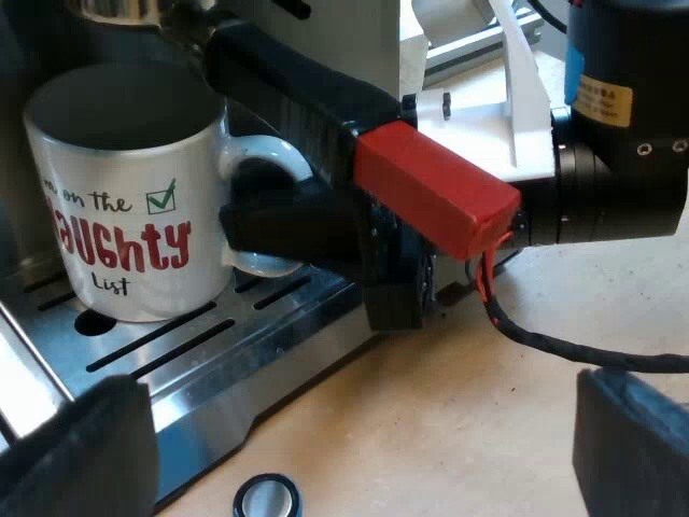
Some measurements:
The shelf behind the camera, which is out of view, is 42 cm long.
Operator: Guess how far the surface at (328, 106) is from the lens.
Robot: 19.3 centimetres.
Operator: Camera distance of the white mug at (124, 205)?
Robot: 26.1 centimetres.
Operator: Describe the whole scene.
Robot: A white mug with red and black lettering sits on the slotted drip tray of what looks like a coffee machine. A black robotic arm with a red block on it reaches in from the right, with its gripper at the mug's handle. A small round object lies on the pale surface in front, and two dark gripper jaws show at the bottom corners.
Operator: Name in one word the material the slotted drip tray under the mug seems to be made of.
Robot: Metal
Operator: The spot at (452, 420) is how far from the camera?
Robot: 35.3 centimetres.
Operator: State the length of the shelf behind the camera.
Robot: 42 cm
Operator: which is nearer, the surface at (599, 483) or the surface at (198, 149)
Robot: The surface at (599, 483).
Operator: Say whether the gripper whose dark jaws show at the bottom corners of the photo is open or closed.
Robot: Open, jaws wide apart
